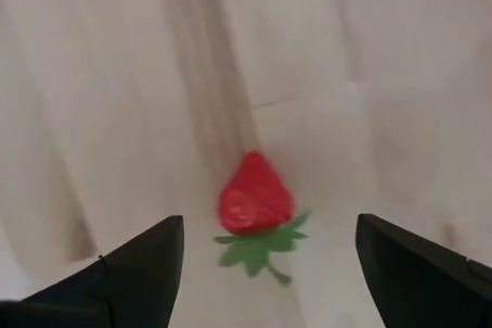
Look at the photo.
**Question:** how far ahead of the gripper tips is the red strawberry at 257,200 along its axis
A: 26 millimeters
B: 12 millimeters
**Answer:** A: 26 millimeters

